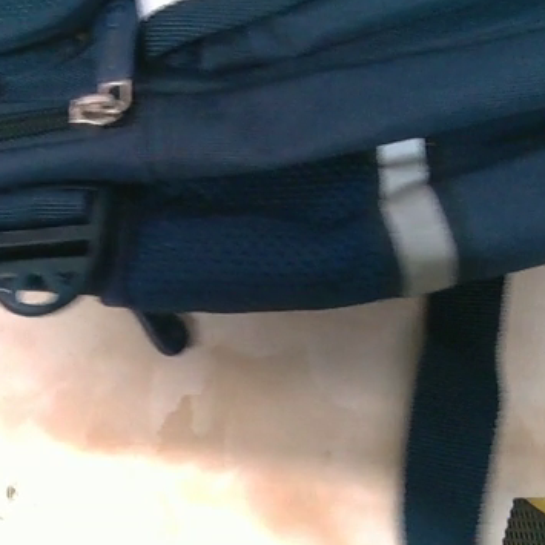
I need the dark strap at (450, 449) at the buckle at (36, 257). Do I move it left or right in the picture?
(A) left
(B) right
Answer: (A) left
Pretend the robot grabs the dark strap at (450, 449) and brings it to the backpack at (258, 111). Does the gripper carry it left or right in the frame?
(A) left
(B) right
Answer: (A) left
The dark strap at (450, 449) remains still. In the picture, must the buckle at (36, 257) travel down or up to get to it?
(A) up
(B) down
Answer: (B) down
